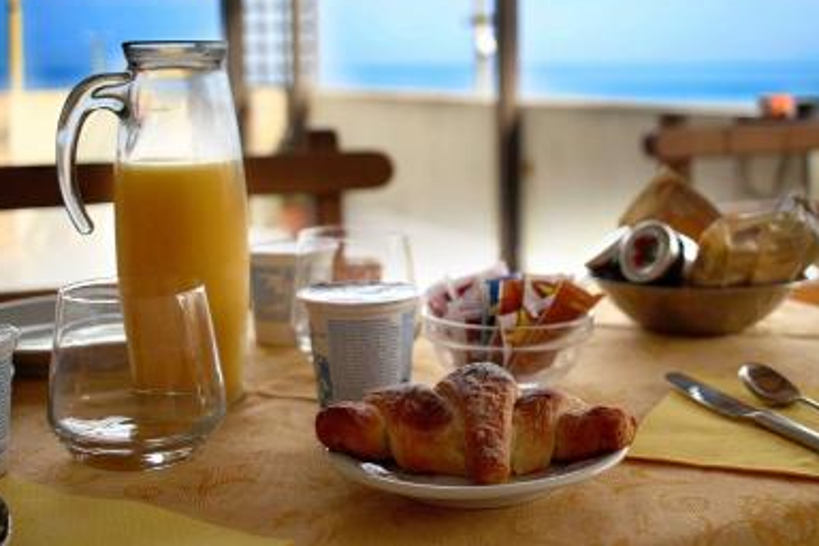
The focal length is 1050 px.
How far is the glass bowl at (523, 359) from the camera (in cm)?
89.7
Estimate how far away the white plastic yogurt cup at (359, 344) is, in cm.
81.2
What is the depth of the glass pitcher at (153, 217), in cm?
82.6
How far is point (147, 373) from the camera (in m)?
0.739
